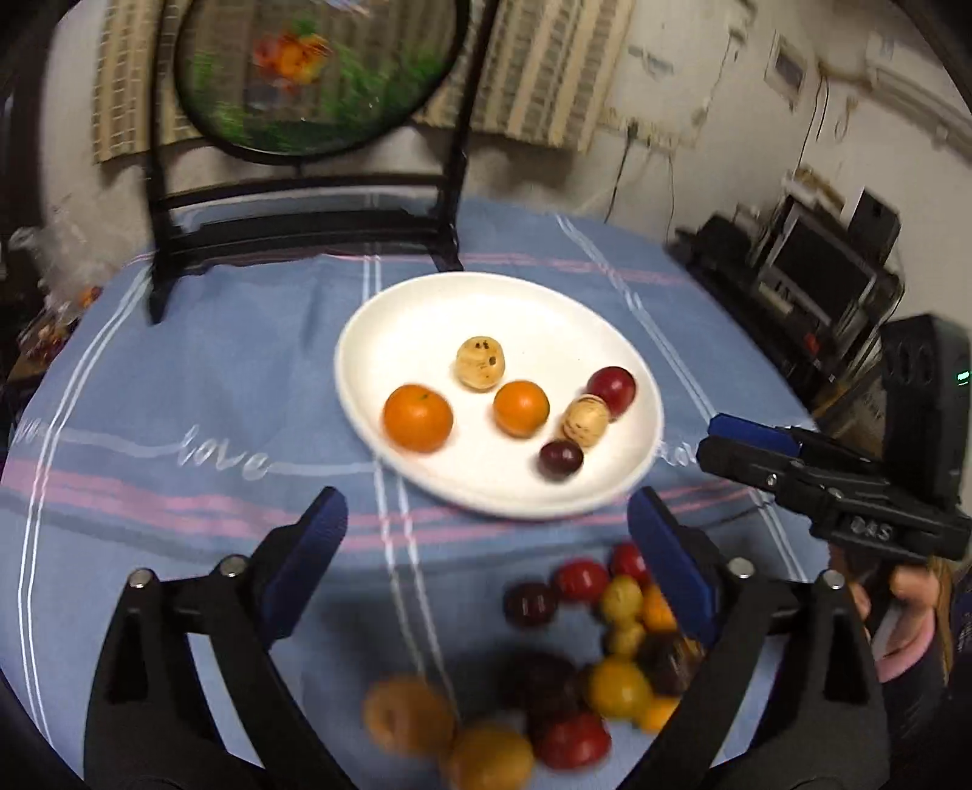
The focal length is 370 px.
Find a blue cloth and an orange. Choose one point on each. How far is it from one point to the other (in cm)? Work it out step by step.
Blue cloth: pixel (170, 442), depth ≈ 18.5 cm
Orange: pixel (417, 415), depth ≈ 21.6 cm
Offset in the image plane ≈ 17.7 cm
Depth offset = 21.6 - 18.5 = 3.1 cm
Total distance = √(offset in the image plane² + depth offset²) = √(17.7² + 3.1²) = 18.0 cm
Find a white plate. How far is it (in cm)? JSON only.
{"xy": [406, 335], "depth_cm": 30.5}
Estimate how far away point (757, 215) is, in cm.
104.1
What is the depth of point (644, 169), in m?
1.02
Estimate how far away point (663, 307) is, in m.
0.45
